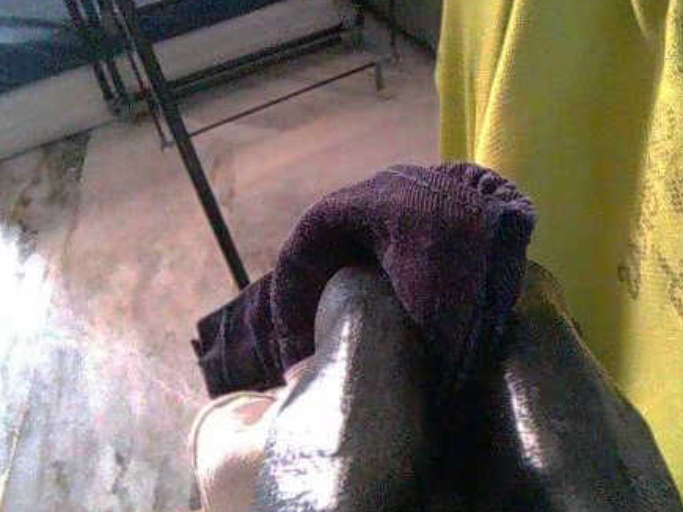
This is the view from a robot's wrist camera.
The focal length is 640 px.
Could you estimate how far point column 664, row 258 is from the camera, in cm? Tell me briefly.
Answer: The estimated depth of point column 664, row 258 from the camera is 16.7 cm.
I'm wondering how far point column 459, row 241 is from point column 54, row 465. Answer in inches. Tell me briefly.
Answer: The Euclidean distance from point column 54, row 465 to point column 459, row 241 measures 36.9 in.
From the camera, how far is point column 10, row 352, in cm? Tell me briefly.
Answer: Seen from the camera, point column 10, row 352 lies at a depth of 98.8 cm.
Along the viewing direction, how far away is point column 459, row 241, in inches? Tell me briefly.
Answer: Point column 459, row 241 sits 2.5 in from the camera.
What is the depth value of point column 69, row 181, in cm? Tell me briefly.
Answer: From the viewpoint of this photo, point column 69, row 181 is 121.7 cm away.
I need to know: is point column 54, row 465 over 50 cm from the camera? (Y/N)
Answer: Y
